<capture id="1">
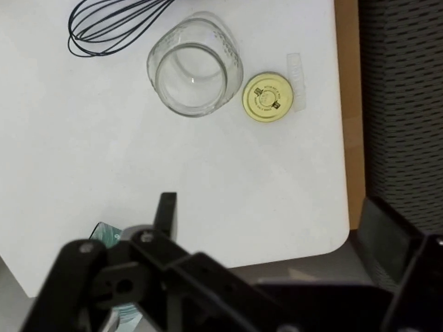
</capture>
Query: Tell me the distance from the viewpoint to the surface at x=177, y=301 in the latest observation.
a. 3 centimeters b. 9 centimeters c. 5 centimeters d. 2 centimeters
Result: b
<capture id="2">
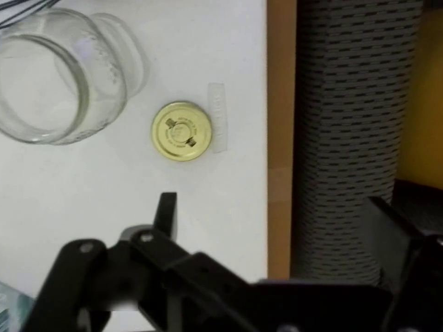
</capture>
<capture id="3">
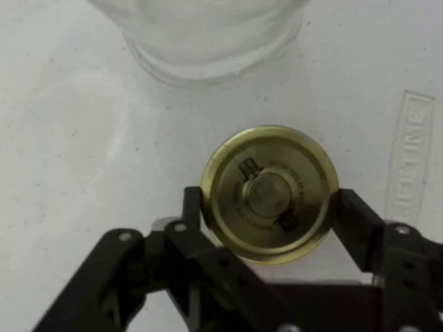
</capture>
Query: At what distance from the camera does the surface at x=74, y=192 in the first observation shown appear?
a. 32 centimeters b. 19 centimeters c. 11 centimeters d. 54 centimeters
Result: d
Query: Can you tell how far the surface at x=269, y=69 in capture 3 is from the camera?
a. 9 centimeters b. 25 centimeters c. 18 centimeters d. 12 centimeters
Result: c
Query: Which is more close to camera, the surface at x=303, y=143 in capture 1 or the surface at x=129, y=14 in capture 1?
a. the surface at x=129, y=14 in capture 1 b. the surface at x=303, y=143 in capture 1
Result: a
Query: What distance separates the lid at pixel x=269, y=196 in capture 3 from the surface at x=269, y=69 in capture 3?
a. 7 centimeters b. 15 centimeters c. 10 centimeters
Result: a
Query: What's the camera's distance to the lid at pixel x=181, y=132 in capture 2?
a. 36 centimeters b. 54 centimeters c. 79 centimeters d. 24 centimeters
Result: a
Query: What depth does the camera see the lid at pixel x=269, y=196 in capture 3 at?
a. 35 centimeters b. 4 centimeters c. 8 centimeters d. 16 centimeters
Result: d
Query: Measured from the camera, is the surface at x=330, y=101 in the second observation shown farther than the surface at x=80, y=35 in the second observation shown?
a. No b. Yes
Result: b
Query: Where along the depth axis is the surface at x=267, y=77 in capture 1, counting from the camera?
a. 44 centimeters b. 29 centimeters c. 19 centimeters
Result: a
